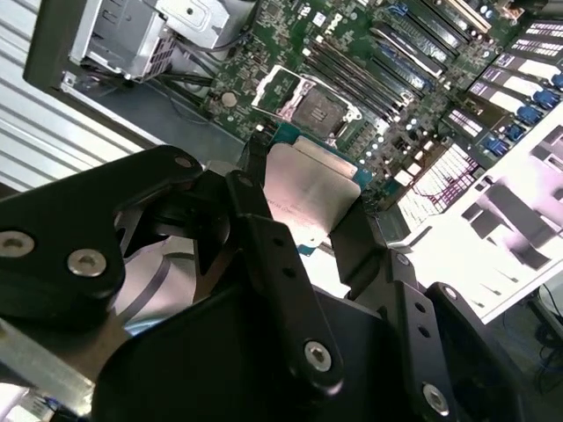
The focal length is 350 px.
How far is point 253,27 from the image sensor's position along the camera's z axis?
0.435 m

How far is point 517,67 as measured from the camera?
15.50 inches

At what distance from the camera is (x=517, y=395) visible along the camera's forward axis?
0.270ft

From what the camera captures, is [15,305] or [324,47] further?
[324,47]

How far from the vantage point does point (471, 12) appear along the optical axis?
15.86 inches

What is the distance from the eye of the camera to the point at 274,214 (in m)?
0.150

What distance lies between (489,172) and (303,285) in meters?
0.357

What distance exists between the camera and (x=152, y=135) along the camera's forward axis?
0.354m

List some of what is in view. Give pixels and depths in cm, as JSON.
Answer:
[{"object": "cpu", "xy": [304, 180], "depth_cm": 14.2}]

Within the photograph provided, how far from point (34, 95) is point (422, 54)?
0.551 metres

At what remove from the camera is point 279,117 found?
483mm

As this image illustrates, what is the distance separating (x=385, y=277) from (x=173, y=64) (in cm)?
46.5

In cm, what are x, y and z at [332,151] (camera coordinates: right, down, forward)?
(2.1, -2.3, 14.0)

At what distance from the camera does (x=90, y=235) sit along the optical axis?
0.068 meters

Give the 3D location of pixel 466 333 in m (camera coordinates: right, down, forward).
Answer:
(0.053, 0.035, 0.099)

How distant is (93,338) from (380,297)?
7.4 centimetres

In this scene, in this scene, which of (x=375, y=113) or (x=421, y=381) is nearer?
(x=421, y=381)

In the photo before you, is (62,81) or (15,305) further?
(62,81)
